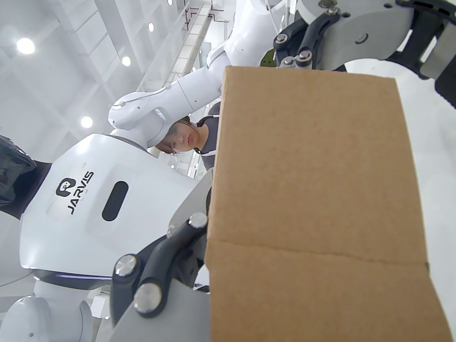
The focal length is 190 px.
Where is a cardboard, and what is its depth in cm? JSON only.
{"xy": [323, 293], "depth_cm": 5.0}
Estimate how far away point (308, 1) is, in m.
0.12
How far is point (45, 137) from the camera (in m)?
3.65
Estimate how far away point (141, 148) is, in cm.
44.1
